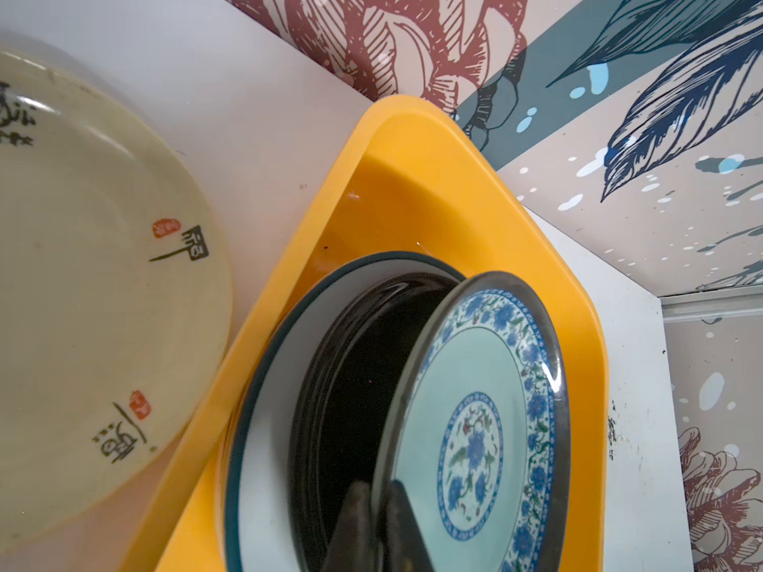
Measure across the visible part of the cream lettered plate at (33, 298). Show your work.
Real size ≈ 14.5 cm
Edges: (57, 75), (57, 524)
Size in pixels = 524 - 75 = 449 px
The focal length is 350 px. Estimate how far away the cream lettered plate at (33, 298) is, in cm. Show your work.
Depth = focal length · real size / size in pixels = 350 · 14.5 / 449 = 11.3 cm
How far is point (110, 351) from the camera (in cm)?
13.5
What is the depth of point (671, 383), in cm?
65.5
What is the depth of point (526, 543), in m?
0.167
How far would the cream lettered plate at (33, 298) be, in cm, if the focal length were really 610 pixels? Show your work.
Depth = focal length · real size / size in pixels = 610 · 14.5 / 449 = 19.7 cm
